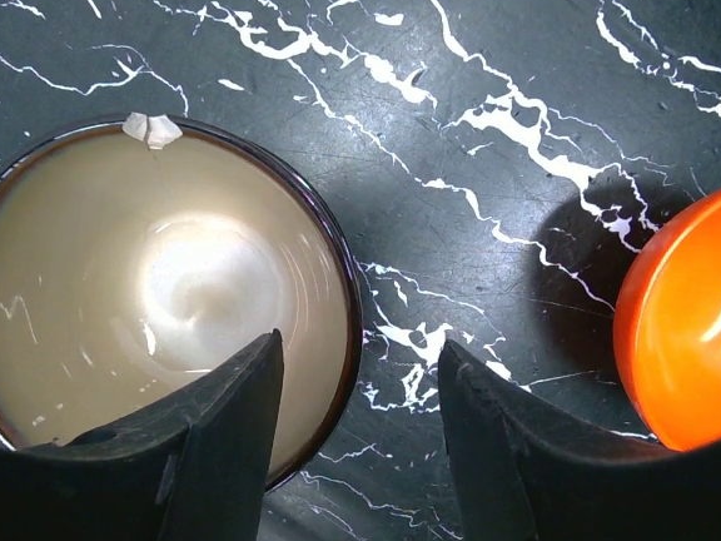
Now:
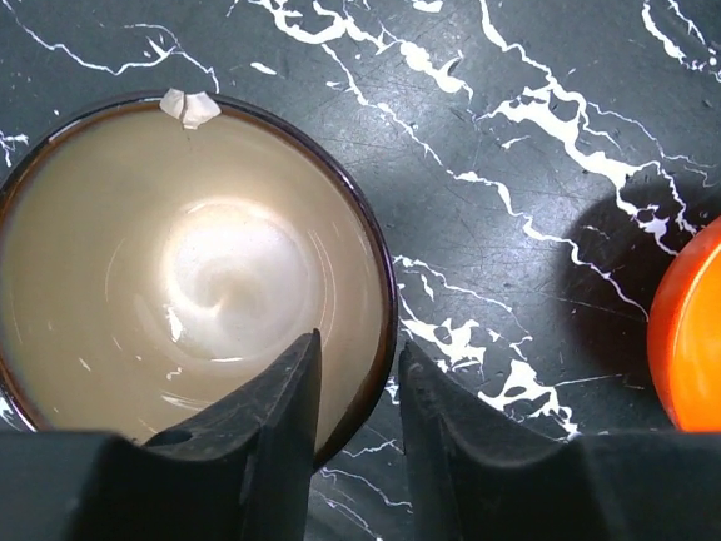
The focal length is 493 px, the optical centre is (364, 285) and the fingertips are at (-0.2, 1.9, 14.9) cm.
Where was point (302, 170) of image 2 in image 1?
[266, 187]
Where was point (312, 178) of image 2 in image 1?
[276, 193]
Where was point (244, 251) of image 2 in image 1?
[218, 265]
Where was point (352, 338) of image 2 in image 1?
[323, 347]
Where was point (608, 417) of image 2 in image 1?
[584, 413]
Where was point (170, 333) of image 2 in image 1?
[147, 347]
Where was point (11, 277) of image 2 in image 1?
out of view
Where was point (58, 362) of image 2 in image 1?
[33, 381]
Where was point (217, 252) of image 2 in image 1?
[191, 267]
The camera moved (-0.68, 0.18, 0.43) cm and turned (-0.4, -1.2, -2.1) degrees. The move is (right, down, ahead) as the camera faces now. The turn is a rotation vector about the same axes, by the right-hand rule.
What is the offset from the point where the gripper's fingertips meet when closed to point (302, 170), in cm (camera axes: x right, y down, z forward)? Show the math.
Same point in image 1: (266, 187)
Lens distortion: small
With the camera's turn undone = (266, 187) rotated by (0.4, 1.2, 2.1) degrees = (280, 180)
Shift in x = 280 - 302 = -22 px
Pixels from centre = 280 - 364 = -84 px
Depth = (focal length × move right - pixels from centre × move ahead) / shift = (493 × (-0.68) - (-84) × 0.43) / (-22) = (-335.24 - (-36.12)) / (-22) = -299.12 / (-22) = 13.6 cm
Right of the camera = (x - centre x) × depth / focal length = (302 - 364) × 13.6 / 493 = -1.7 cm
Down from the camera = (y - centre y) × depth / focal length = (170 - 285) × 13.6 / 493 = -3.2 cm
From the fingertips = (right, down, depth) - fingertips = (-1.7, -3.2, 13.6) - (-0.2, 1.9, 14.9) = (-1.5, -5.1, -1.3) cm
If I closed now, would that point be between the fingertips? no
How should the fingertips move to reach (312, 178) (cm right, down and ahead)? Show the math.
Same point in image 1: (276, 193)
Lens distortion: small
With the camera's turn undone = (276, 193) rotated by (0.4, 1.2, 2.1) degrees = (290, 187)
Shift in x = 290 - 312 = -22 px
Pixels from centre = 290 - 364 = -74 px
Depth = (focal length × move right - pixels from centre × move ahead) / shift = (493 × (-0.68) - (-74) × 0.43) / (-22) = (-335.24 - (-31.82)) / (-22) = -303.42 / (-22) = 13.8 cm
Right of the camera = (x - centre x) × depth / focal length = (312 - 364) × 13.8 / 493 = -1.5 cm
Down from the camera = (y - centre y) × depth / focal length = (178 - 285) × 13.8 / 493 = -3.0 cm
From the fingertips = (right, down, depth) - fingertips = (-1.5, -3.0, 13.8) - (-0.2, 1.9, 14.9) = (-1.3, -4.9, -1.1) cm
If I closed now, would that point be between the fingertips? no
